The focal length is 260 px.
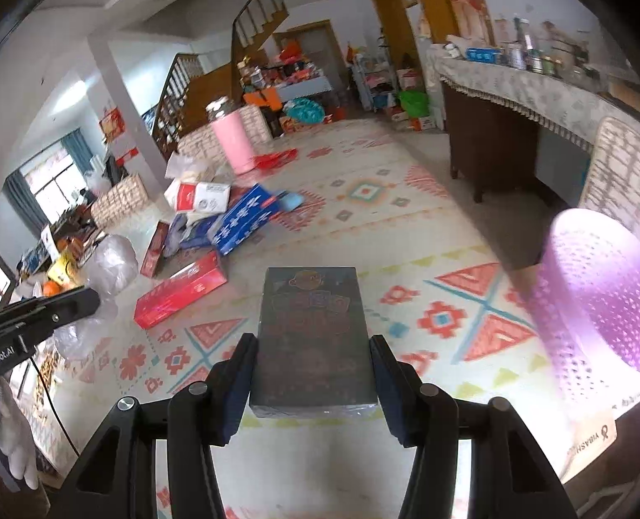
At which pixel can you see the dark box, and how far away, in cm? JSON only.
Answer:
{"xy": [311, 331], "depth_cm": 11.4}

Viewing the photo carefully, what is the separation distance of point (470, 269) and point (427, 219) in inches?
3.27

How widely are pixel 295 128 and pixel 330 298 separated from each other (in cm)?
271.2

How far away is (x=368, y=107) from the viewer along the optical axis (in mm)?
3448

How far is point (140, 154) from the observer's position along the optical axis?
2.226m

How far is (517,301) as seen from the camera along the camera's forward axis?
0.528 feet

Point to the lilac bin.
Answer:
(594,289)

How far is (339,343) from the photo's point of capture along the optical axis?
0.110 m

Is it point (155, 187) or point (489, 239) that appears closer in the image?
point (489, 239)

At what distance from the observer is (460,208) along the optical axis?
0.855 ft

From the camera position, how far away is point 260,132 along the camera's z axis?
926 millimetres

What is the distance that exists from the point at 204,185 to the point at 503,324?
37.6 cm

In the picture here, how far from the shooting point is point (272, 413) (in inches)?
3.72

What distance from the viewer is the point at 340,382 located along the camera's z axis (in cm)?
9.9

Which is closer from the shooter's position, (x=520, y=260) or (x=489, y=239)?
(x=489, y=239)

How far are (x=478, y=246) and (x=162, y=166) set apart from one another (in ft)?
11.124

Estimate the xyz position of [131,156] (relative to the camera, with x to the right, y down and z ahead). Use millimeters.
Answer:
(-2179, -1252, 2198)

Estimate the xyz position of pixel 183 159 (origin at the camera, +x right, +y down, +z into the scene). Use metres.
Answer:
(-0.354, -0.269, 0.565)

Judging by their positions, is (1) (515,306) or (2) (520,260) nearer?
(1) (515,306)
